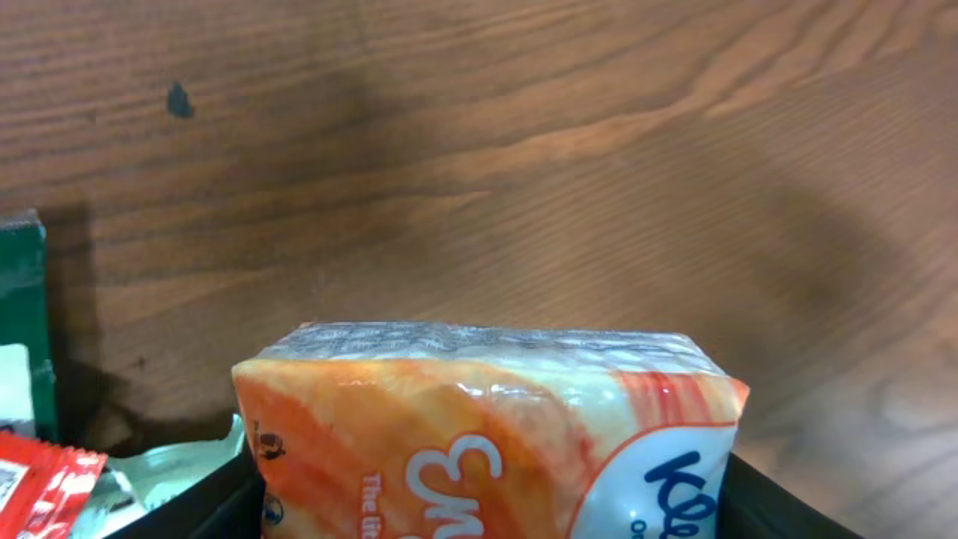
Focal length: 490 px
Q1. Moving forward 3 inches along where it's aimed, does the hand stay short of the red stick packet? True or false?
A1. False.

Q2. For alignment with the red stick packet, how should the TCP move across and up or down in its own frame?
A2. Left by 5.1 inches and down by 1.9 inches.

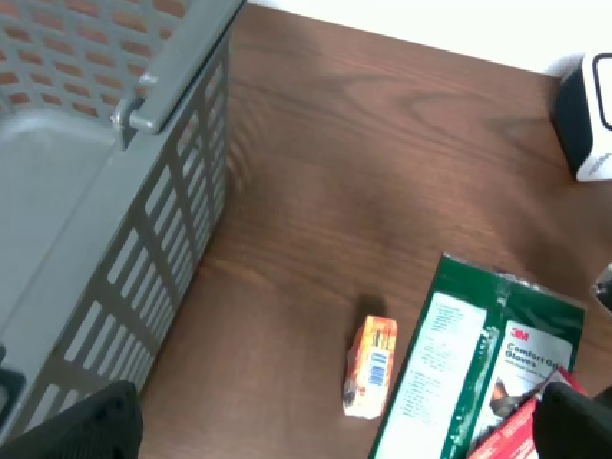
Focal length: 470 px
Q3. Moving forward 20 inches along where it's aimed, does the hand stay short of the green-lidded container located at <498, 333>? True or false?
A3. False.

